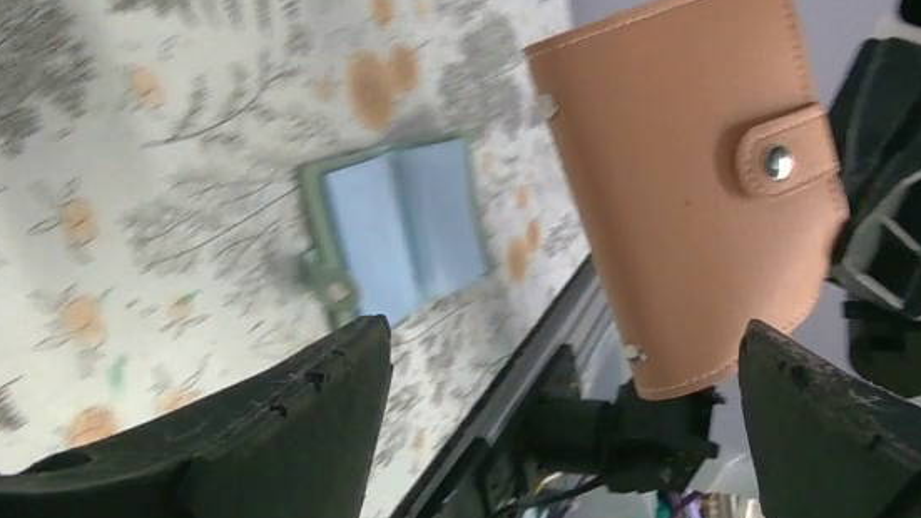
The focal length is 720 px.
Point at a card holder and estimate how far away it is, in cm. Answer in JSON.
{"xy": [691, 127], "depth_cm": 18.9}
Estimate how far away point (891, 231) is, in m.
0.265
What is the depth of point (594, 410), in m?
0.586
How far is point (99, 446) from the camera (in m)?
0.080
